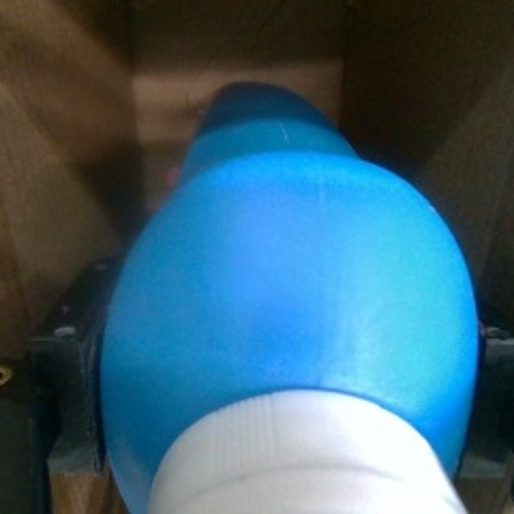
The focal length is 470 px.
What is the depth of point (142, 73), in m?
0.20
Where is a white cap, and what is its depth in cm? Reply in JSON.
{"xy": [298, 450], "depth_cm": 5.0}
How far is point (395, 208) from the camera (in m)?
0.07
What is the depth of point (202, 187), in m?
0.07
